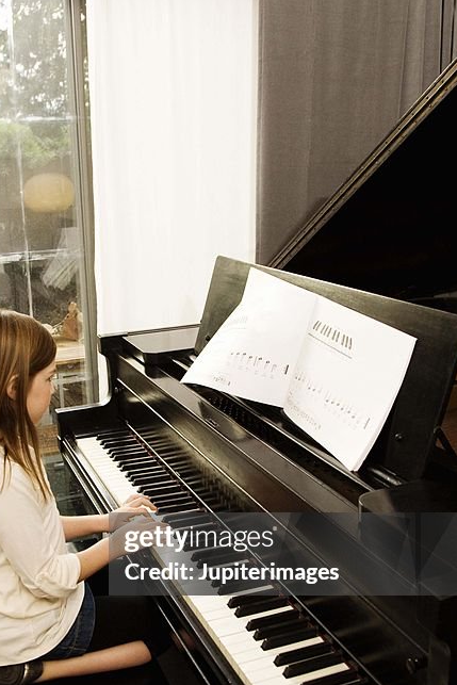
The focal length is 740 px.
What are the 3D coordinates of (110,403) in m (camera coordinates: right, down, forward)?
(-0.36, 0.18, 2.22)

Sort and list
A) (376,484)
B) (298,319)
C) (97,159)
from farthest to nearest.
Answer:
1. (97,159)
2. (298,319)
3. (376,484)

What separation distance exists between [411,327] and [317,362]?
230 mm

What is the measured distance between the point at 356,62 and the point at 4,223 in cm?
138

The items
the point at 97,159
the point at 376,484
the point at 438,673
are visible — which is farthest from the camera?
the point at 97,159

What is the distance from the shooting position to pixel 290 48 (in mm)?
2576

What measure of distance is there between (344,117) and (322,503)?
1.86 m

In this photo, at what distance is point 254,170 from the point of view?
9.00 feet

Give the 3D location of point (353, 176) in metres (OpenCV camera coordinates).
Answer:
(0.28, -0.38, 1.72)

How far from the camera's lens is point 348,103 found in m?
2.73

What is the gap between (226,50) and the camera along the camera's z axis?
102 inches

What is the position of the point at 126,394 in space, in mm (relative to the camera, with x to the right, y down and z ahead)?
(-302, 154, 2171)

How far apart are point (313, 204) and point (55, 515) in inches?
64.8

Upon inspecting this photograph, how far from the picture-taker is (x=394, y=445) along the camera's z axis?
1.26m

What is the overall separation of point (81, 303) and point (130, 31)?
973 millimetres

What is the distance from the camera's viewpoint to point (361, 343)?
4.34 feet

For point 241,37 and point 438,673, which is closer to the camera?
point 438,673

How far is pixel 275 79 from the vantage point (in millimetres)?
2575

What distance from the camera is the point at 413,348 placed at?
1217 millimetres

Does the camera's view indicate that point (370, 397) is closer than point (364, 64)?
Yes

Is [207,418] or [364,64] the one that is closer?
[207,418]

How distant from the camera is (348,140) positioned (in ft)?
9.04

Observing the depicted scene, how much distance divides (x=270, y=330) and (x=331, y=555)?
0.53m
